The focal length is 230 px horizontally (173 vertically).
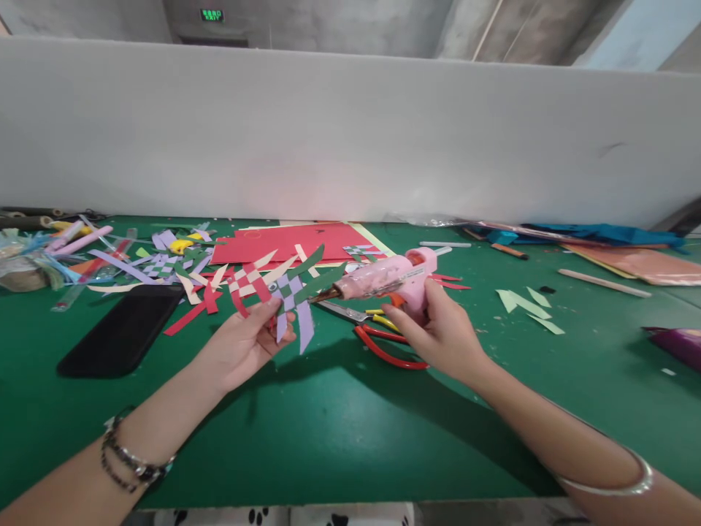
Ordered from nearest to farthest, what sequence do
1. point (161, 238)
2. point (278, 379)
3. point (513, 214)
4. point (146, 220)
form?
point (278, 379), point (161, 238), point (146, 220), point (513, 214)

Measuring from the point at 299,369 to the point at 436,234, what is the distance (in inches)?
21.42

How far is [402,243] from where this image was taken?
59.2 cm

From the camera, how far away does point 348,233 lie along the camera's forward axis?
590 mm

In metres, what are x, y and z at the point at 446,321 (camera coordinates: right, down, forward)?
(0.078, 0.066, 0.218)

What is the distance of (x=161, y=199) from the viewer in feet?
1.884

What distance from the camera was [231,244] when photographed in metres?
0.462

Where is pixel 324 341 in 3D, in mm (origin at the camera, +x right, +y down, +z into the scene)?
(-34, 134, 300)

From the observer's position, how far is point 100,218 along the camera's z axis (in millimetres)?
462

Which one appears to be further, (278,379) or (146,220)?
(146,220)

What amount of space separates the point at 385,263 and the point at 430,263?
46 mm

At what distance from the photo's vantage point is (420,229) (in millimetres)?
679

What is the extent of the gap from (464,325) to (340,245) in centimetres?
34.5

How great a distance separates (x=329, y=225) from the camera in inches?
24.42

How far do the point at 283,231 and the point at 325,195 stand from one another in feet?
0.584

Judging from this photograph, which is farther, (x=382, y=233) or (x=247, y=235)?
(x=382, y=233)

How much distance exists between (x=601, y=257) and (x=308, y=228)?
684 mm

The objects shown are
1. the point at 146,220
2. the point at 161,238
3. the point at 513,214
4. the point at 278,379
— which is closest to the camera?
the point at 278,379

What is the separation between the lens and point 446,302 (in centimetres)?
22.2

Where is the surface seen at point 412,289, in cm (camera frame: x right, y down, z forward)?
(5.2, 3.0, 22.0)

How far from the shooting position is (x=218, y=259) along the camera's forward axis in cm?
39.9

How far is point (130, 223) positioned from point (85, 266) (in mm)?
226
